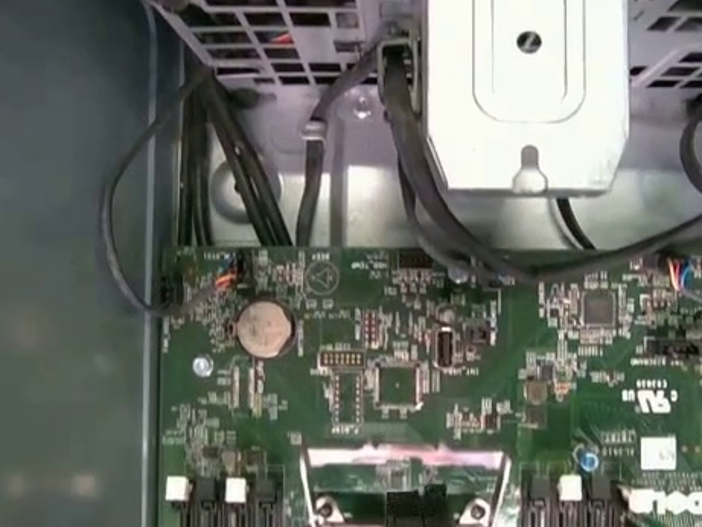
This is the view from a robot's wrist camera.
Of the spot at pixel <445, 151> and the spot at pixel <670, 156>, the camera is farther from the spot at pixel <670, 156>.
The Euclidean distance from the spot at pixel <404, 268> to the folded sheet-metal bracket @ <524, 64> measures 9.8 cm.
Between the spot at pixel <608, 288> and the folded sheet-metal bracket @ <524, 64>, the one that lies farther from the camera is the spot at pixel <608, 288>.
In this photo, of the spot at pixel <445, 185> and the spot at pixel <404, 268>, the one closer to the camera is the spot at pixel <445, 185>.
